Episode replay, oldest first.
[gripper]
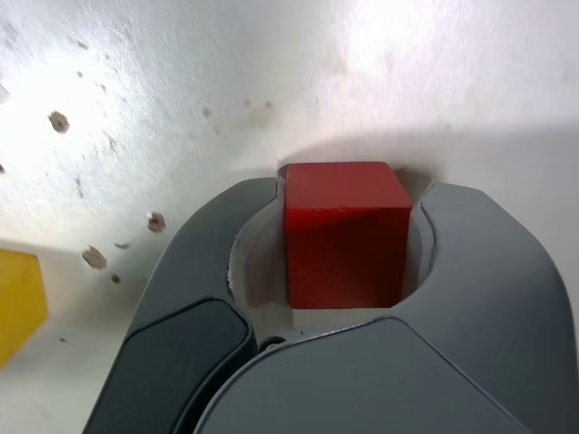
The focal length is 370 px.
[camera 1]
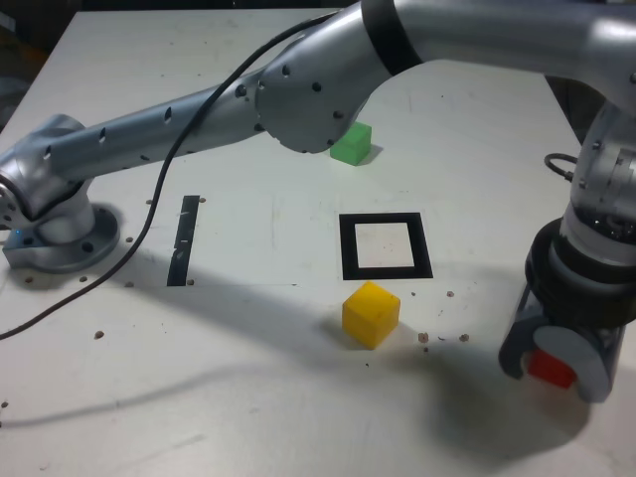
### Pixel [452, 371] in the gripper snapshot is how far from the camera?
54 mm

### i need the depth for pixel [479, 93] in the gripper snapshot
131 mm

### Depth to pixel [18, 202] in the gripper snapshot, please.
159 mm

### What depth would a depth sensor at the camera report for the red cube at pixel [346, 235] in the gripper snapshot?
110 mm

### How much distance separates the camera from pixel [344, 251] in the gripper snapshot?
112 mm

